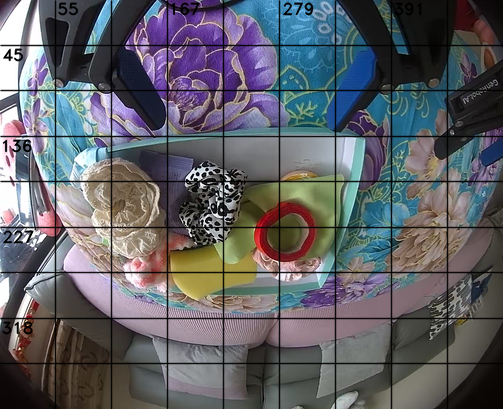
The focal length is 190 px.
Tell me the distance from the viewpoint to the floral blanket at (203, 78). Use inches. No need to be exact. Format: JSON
{"value_in": 5}
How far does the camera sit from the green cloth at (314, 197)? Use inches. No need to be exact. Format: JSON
{"value_in": 7}
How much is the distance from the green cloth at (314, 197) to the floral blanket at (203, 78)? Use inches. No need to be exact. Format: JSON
{"value_in": 6}
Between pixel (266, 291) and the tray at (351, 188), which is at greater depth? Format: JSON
{"value": "pixel (266, 291)"}
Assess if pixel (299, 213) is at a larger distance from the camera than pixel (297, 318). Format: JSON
{"value": false}
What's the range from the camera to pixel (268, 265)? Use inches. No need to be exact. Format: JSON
{"value_in": 8}
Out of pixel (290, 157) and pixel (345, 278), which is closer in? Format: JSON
{"value": "pixel (290, 157)"}
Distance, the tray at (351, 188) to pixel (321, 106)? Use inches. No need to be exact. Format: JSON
{"value_in": 3}
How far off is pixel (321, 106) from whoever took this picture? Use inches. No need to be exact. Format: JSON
{"value_in": 6}
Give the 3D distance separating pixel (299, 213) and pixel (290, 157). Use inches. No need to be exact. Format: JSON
{"value_in": 2}
